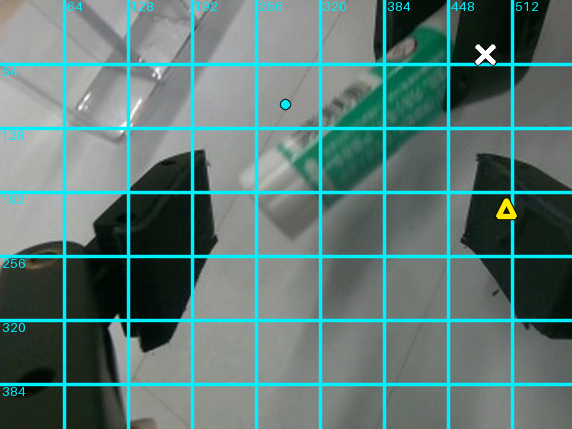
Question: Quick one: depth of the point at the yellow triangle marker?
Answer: 0.087 metres.

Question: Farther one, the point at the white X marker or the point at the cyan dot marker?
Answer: The point at the cyan dot marker.

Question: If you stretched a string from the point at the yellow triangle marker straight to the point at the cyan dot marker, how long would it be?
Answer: 0.117 metres.

